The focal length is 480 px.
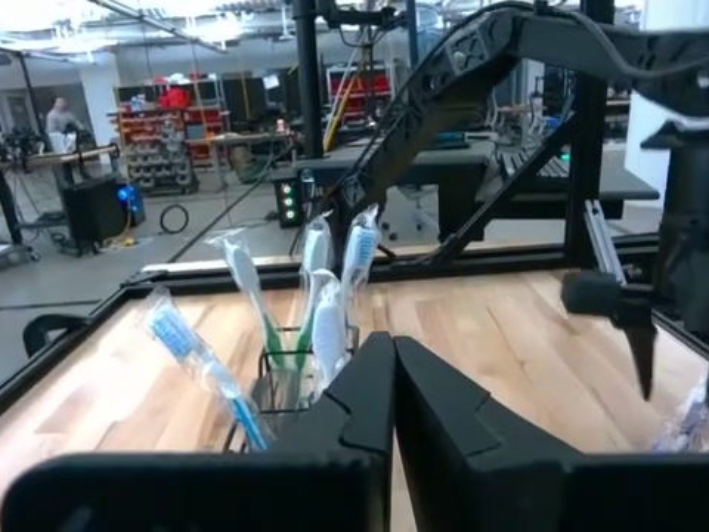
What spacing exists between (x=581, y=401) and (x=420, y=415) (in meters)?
0.43

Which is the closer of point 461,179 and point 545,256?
point 545,256

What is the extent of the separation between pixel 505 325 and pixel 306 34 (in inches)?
31.62

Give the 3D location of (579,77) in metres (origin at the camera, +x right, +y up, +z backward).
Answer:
(0.314, 0.263, -0.669)

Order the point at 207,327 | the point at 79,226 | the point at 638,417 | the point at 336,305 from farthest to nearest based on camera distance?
the point at 79,226 > the point at 207,327 > the point at 638,417 > the point at 336,305

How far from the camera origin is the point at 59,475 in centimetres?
3.5

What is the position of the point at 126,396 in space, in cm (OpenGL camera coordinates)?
(-23.8, -13.6, -49.2)

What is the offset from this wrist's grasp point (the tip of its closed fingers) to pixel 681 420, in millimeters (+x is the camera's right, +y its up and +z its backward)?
(272, -113, -299)

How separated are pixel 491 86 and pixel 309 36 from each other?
69.5 centimetres

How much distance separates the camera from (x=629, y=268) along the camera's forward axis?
0.73m

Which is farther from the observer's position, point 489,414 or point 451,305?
point 451,305

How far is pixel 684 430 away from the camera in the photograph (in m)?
0.40

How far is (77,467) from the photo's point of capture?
1.36 inches

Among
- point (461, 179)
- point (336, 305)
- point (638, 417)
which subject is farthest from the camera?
point (461, 179)

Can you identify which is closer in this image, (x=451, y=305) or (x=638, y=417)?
(x=638, y=417)

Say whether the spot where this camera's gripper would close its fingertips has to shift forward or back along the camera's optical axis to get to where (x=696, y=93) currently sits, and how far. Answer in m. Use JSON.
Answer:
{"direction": "forward", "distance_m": 0.231}

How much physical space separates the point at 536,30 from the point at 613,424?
1.161ft

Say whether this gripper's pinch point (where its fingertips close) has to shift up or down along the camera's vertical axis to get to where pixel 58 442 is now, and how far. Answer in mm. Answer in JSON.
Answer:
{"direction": "down", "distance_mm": 141}

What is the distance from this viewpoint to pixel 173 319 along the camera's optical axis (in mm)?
271

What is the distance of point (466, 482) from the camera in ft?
0.20

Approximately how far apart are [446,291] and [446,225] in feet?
1.13

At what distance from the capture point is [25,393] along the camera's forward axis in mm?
504

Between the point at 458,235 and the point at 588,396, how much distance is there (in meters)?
0.34

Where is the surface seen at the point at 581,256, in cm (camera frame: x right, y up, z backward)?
(34.3, 1.4, -72.6)

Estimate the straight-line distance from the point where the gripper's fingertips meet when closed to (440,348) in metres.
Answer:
0.45

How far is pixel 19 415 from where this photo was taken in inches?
18.44

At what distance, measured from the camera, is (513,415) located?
68mm
